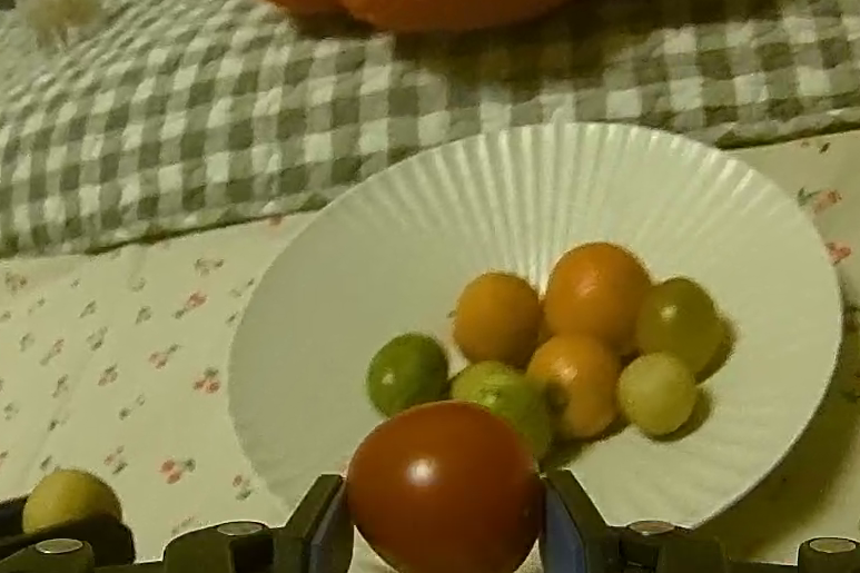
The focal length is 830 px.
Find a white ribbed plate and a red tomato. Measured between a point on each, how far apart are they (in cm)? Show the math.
White ribbed plate: at (381, 264), depth ≈ 34.1 cm
Red tomato: at (443, 485), depth ≈ 12.7 cm
Difference across the image ≈ 5.0 cm
Depth difference = 34.1 - 12.7 = 21.4 cm
Total distance = sqrt(difference across the image^2 + depth difference^2) = sqrt(5.0^2 + 21.4^2) = 22.0 cm
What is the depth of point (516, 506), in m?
0.13
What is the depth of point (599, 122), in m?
0.38
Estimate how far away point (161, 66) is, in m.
0.49
